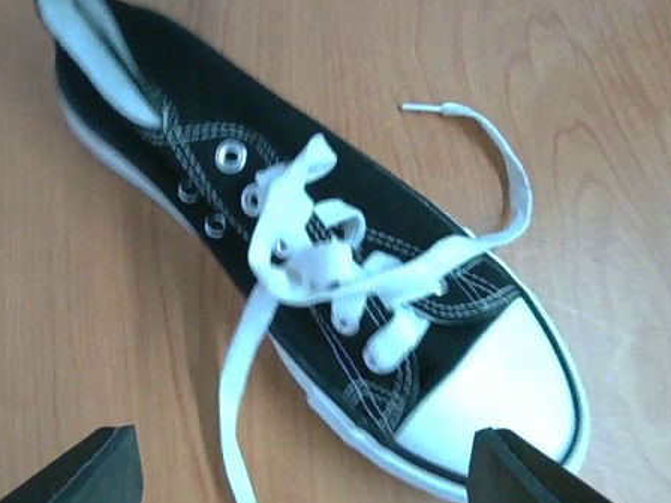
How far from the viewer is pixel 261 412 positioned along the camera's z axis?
22.7 centimetres

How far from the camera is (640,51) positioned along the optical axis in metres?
0.298

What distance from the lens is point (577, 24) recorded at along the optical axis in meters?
0.298

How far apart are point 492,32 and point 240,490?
9.37 inches

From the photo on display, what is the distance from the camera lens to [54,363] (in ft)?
0.730

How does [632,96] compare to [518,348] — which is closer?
[518,348]

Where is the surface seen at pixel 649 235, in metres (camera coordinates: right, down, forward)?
(0.140, -0.007, 0.269)

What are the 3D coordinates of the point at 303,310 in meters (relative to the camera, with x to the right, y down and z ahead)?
(-0.011, 0.020, 0.201)

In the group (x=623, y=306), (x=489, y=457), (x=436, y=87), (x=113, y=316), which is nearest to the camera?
(x=489, y=457)

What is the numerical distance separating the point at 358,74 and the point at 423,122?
0.038 metres

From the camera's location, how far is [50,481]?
0.233ft

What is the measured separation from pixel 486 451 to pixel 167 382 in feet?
0.547

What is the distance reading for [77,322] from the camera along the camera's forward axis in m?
0.228

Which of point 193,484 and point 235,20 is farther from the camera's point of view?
point 235,20

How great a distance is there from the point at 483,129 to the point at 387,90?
4.8 cm

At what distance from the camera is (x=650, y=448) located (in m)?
0.242

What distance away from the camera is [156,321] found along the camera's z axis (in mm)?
232

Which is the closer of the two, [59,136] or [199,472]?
[199,472]

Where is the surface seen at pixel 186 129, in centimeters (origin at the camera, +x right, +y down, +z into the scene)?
(-5.0, -4.1, 19.6)

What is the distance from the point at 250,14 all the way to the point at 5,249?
0.154m

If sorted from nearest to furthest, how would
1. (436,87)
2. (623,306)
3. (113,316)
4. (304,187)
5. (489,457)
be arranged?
(489,457) < (304,187) < (113,316) < (623,306) < (436,87)

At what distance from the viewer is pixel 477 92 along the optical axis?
0.280 meters

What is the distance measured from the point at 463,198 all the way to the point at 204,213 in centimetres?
11.7
